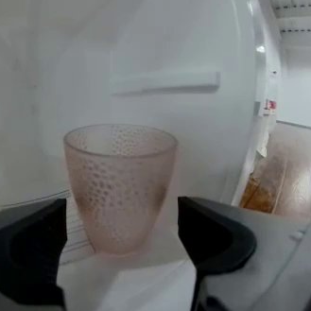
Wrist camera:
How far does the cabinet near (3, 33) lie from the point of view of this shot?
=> 2.4 inches
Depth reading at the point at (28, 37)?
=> 3.2 inches
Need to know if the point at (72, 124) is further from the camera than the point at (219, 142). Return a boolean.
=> true
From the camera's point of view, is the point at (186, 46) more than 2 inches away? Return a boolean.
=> true
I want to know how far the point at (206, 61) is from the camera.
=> 3.8 inches
